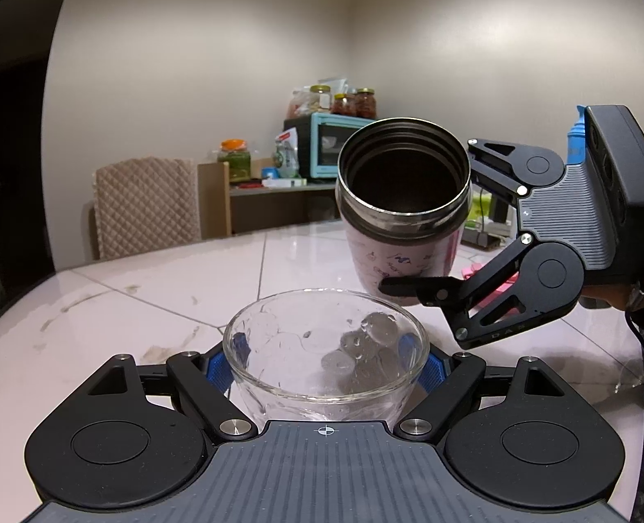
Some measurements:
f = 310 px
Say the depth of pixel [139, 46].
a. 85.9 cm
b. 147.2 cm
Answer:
a
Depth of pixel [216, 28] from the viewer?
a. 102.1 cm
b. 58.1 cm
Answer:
a
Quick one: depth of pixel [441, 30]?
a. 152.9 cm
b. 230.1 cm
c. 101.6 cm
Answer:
c
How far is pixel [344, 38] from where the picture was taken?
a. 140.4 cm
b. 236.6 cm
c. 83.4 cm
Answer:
a
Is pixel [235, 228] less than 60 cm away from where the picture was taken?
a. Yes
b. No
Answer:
b
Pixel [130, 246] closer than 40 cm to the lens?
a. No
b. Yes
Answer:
a
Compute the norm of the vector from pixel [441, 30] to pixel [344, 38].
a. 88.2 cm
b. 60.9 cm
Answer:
b
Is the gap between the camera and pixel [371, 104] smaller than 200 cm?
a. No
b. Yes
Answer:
b
